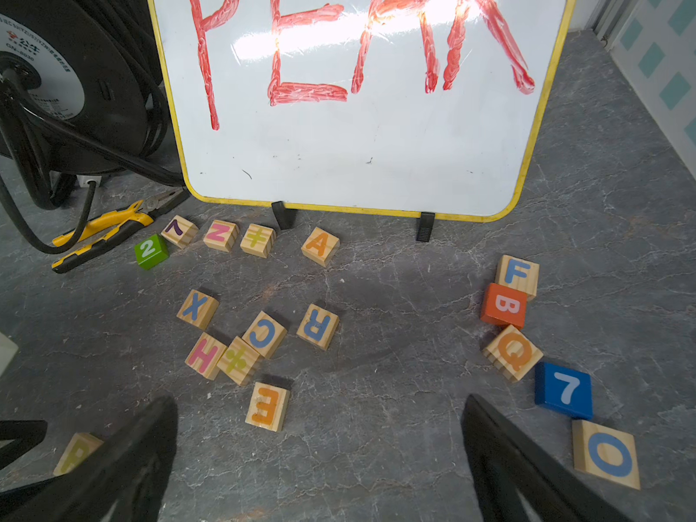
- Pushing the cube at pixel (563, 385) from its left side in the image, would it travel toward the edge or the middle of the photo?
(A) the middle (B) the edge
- (B) the edge
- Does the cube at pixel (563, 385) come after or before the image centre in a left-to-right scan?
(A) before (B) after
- (B) after
